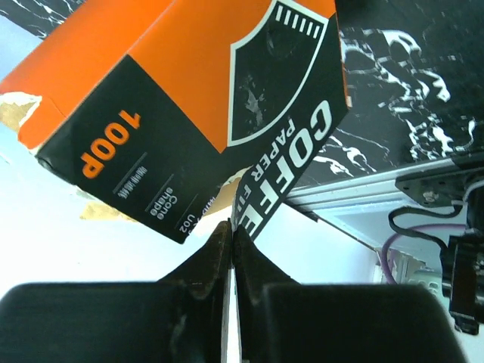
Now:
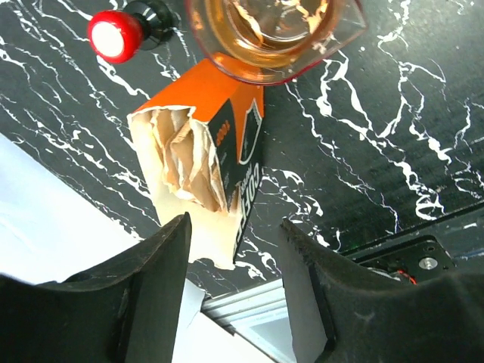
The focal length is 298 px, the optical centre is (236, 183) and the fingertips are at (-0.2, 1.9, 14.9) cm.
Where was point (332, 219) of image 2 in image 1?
[465, 105]
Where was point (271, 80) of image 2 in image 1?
out of view
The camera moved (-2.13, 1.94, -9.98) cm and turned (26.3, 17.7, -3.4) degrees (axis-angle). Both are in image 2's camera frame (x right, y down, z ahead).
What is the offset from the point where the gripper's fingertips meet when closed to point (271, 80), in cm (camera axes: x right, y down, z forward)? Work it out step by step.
Same point in image 1: out of view, so can't triangulate
Estimated depth ≈ 16.2 cm
Right of the camera = (x − centre x) × depth / focal length = (271 − 236) × 16.2 / 298 = 1.9 cm
Down from the camera = (y − centre y) × depth / focal length = (80 − 183) × 16.2 / 298 = -5.6 cm
Offset = (right, down, depth) − fingertips = (1.9, -5.6, 16.2) − (-0.2, 1.9, 14.9) = (2.1, -7.5, 1.3) cm
Would closing now pinch that exact spot? no
